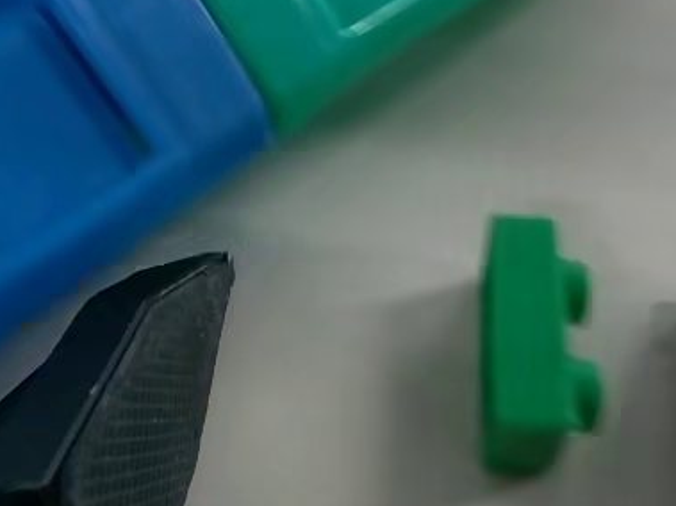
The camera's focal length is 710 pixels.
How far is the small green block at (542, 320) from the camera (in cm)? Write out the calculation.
Actual size ≈ 3.4 cm
Opposite edges: (542, 218), (542, 471)
Size in the image = 471 - 218 = 253 px
Depth = focal length · actual size / size in the image = 710 · 3.4 / 253 = 9.5 cm
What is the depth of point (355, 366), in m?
0.102
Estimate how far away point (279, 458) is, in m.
0.094
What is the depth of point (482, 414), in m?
0.093
